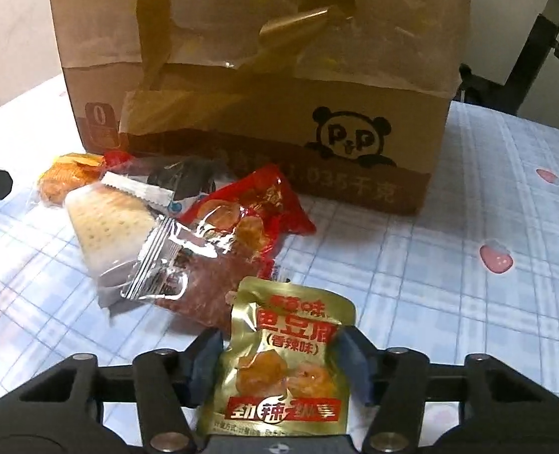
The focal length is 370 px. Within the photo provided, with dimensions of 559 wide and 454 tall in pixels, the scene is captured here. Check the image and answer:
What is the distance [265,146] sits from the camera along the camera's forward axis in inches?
8.74

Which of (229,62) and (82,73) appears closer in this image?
(229,62)

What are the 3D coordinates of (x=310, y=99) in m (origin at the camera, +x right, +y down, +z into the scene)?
(0.016, -0.069, 0.193)

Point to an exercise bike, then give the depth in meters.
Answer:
(556,11), 0.551 meters

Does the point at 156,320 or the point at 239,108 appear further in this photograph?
the point at 239,108

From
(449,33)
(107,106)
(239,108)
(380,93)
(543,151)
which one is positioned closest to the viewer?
(449,33)

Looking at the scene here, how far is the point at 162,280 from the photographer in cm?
15.9

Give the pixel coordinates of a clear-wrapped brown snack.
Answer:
(201, 291)

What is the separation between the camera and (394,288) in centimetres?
17.7

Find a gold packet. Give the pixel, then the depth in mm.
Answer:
[282, 361], 111 mm

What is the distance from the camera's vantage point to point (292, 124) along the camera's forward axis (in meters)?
0.207

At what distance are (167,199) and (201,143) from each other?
6.2 centimetres

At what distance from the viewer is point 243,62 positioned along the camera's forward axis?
0.610 feet

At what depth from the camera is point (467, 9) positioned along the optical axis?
13.6 cm

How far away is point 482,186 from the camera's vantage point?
249 millimetres

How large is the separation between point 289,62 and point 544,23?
810 mm

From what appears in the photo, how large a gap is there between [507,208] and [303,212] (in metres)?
0.147

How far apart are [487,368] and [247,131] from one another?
184 millimetres

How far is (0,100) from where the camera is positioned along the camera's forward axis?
31.16 inches

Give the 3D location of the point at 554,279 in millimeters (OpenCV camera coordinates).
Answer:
(164, 29, 177)

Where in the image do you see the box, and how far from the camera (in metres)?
[261,60], 0.180 metres
